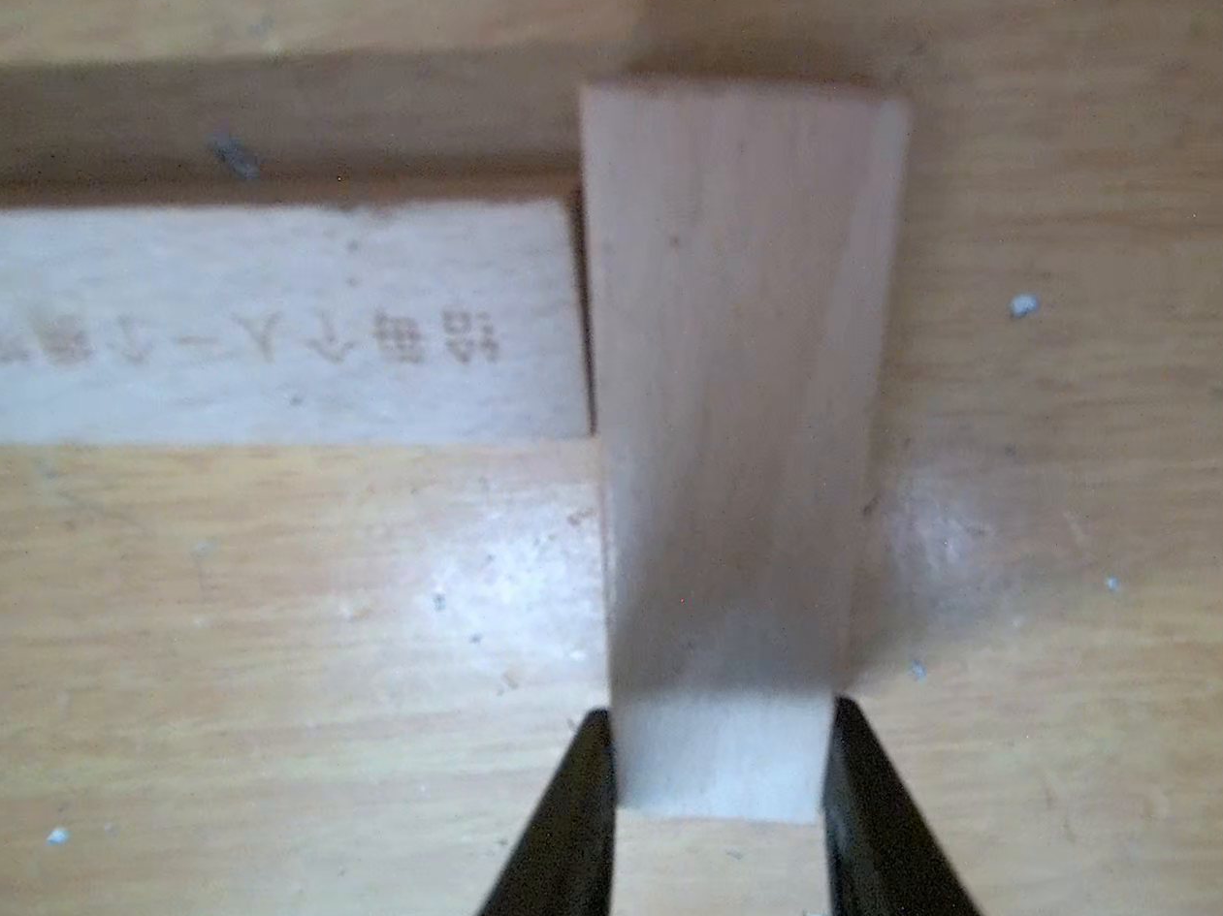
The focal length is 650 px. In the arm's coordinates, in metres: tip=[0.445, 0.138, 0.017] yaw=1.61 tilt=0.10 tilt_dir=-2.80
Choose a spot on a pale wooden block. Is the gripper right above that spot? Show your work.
Pale wooden block: at (361, 310)
Spot straight below the gripper: (702, 741)
Error right in the picture: about -0.035 m
Error up in the picture: about 0.062 m
Picture right, in the arm's axes = (cos(yaw), sin(yaw)) = (cos(1.61), sin(1.61)) = (-0.039, 0.999)
Picture up, in the arm's axes = (-sin(yaw), cos(yaw)) = (-0.999, -0.039)
Move = error right * picture right + error up * picture up = -0.035 * (-0.039, 0.999) + 0.062 * (-0.999, -0.039) = (-0.061, -0.037) m
Target = tip + move = (0.445, 0.138) + (-0.061, -0.037) = (0.384, 0.101) m
Length of the move = sqrt((-0.061)^2 + (-0.037)^2) = 0.071 m
Lined up (within 0.02 m)? 0.071 >= 0.02, so no
